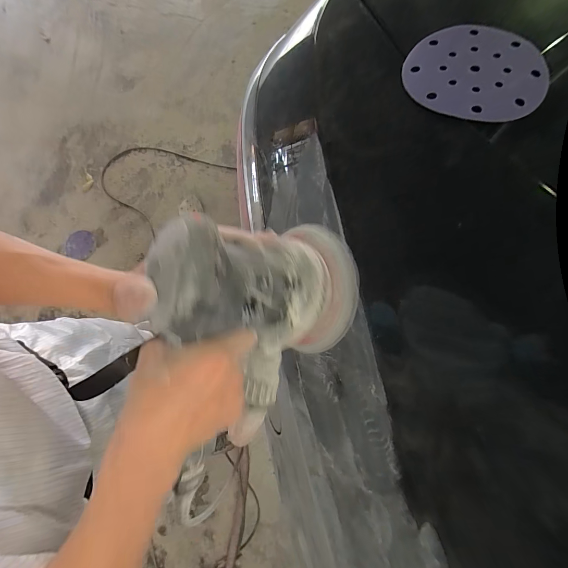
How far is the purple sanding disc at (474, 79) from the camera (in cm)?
34.4
